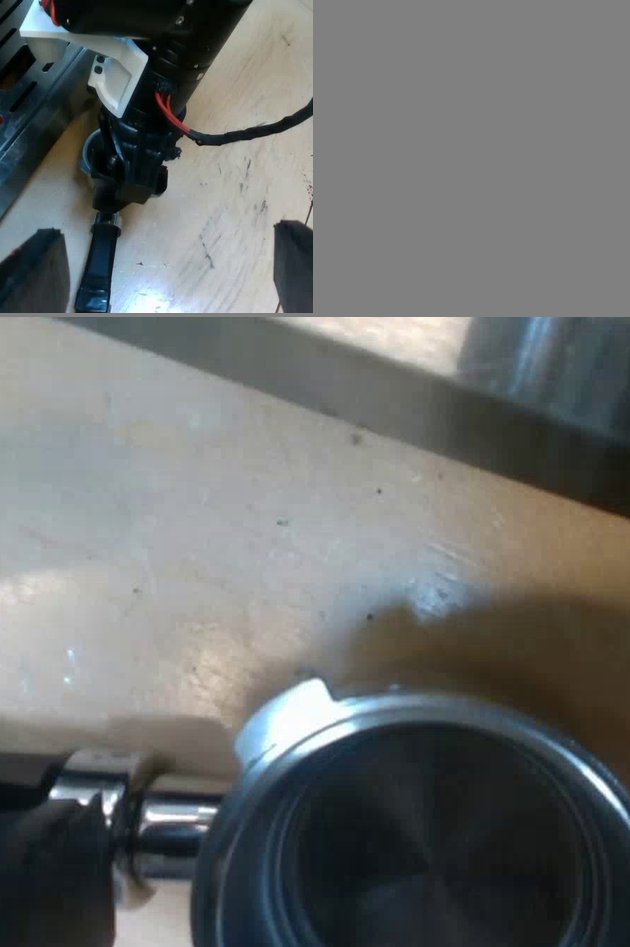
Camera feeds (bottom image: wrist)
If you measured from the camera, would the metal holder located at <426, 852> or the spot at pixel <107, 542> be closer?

The metal holder located at <426, 852> is the nearer one.

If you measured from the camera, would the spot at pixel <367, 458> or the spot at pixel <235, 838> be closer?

The spot at pixel <235, 838> is the nearer one.

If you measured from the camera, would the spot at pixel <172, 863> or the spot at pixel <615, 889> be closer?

The spot at pixel <615, 889> is the nearer one.

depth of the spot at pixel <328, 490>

5.5 in.

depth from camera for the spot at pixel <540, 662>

The spot at pixel <540, 662> sits about 5.3 in away.

